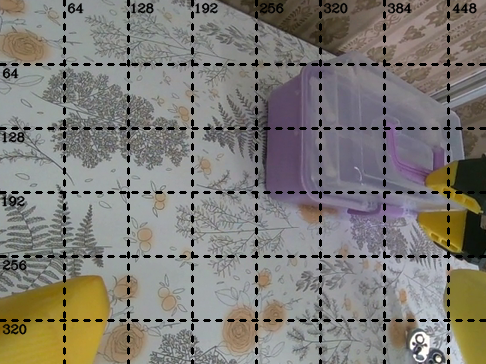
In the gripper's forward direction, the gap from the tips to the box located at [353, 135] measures 0.253 m.
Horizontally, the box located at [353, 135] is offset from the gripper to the right.
